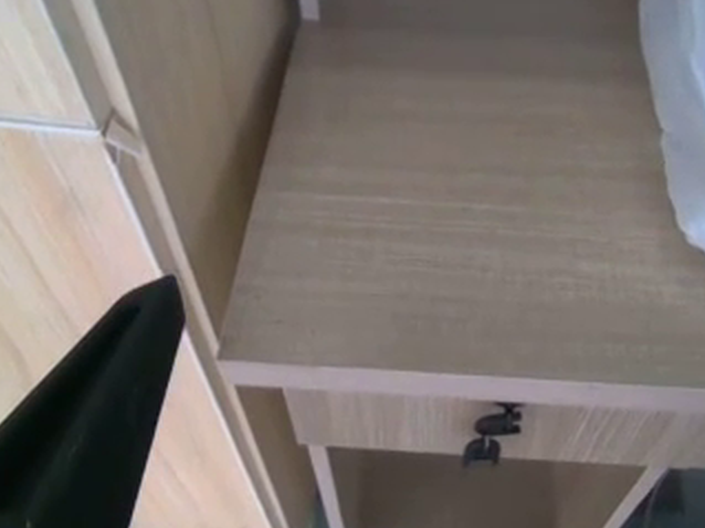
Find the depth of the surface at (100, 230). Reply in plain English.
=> The range from the camera to the surface at (100, 230) is 44.0 centimetres.
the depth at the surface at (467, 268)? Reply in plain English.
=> The picture puts the surface at (467, 268) at a depth of 44.9 centimetres.
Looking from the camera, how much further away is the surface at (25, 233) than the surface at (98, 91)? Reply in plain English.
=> Relative to the surface at (98, 91), the surface at (25, 233) is further back by 8.7 centimetres.
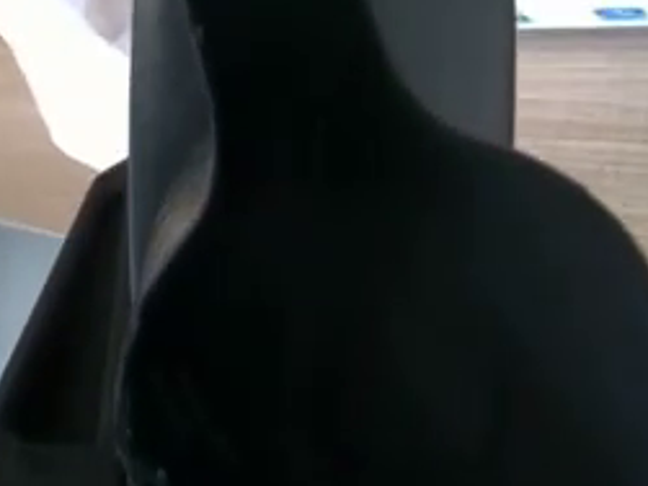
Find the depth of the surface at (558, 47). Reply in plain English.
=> The range from the camera to the surface at (558, 47) is 37.3 centimetres.
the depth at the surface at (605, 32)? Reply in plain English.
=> The picture puts the surface at (605, 32) at a depth of 36.1 centimetres.
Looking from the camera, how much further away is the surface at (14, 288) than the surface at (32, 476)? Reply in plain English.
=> Relative to the surface at (32, 476), the surface at (14, 288) is further back by 168.1 centimetres.
